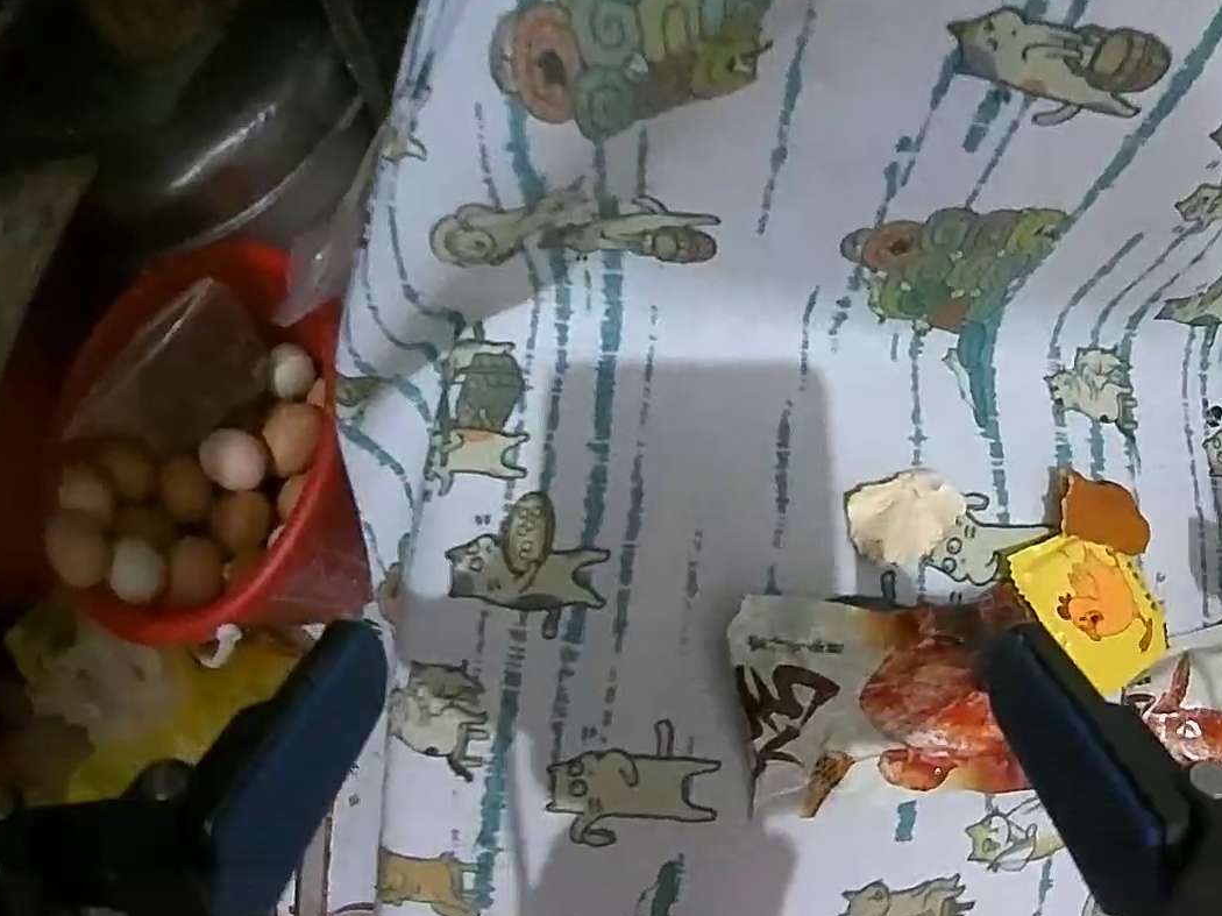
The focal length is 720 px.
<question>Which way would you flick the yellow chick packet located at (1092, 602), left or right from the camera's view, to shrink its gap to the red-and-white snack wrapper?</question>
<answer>left</answer>
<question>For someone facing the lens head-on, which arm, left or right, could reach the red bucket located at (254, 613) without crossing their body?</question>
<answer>right</answer>
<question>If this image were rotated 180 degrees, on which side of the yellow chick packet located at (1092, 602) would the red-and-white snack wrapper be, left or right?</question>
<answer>right</answer>
